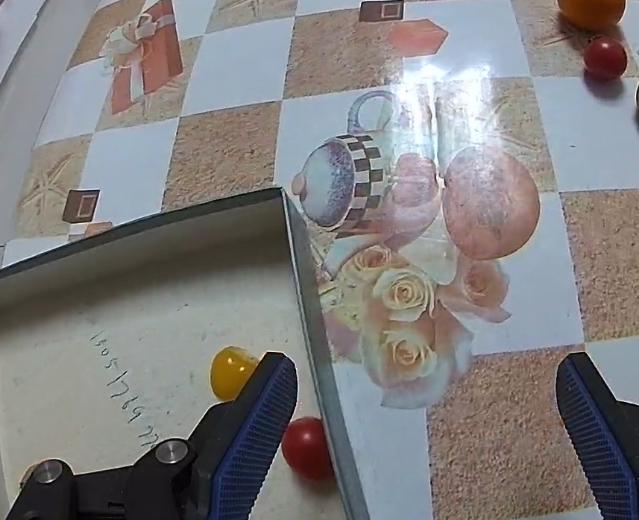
Question: Which one is more in the foreground, pixel <142, 82> or pixel <363, 174>?
Answer: The nearer one is pixel <363, 174>.

Question: What's the distance to pixel <203, 192> from the camera position?
Answer: That's 221 mm.

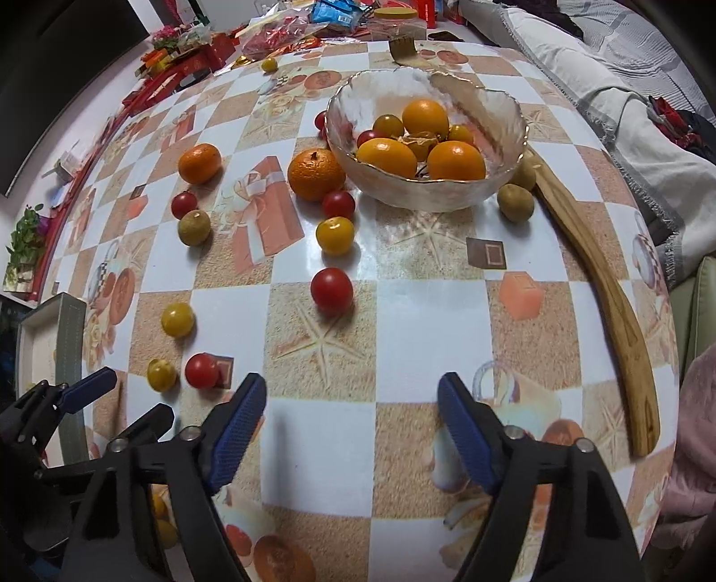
Question: Which one is more in the foreground, pixel <462, 83> or pixel <146, 331>?
Answer: The nearer one is pixel <462, 83>.

Question: What's the distance to pixel <445, 360> from the camera position?
Answer: That's 134 mm.

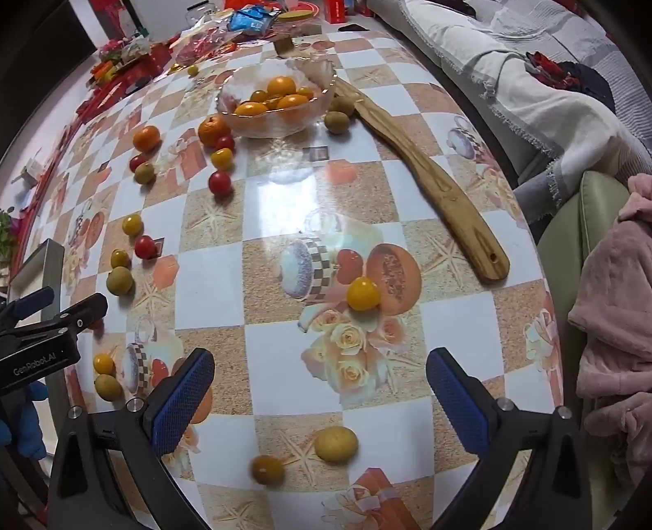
Question: Which one is more in the foreground, pixel <300, 216> or pixel <337, 88>?
Answer: The nearer one is pixel <300, 216>.

Question: What's the distance to pixel <188, 222> from the camera position?
Answer: That's 203 mm.

